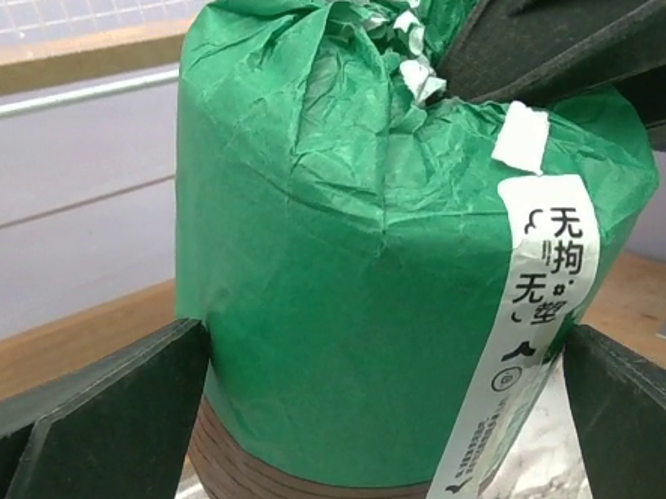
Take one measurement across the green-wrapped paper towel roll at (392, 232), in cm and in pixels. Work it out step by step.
Real span ≈ 8.8 cm
Endpoints: (179, 112), (564, 330)
Span in pixels = sqrt((564 - 179)^2 + (330 - 112)^2) = 442 px
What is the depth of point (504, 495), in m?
0.515
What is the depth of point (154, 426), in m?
0.116
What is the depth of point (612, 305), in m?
0.726
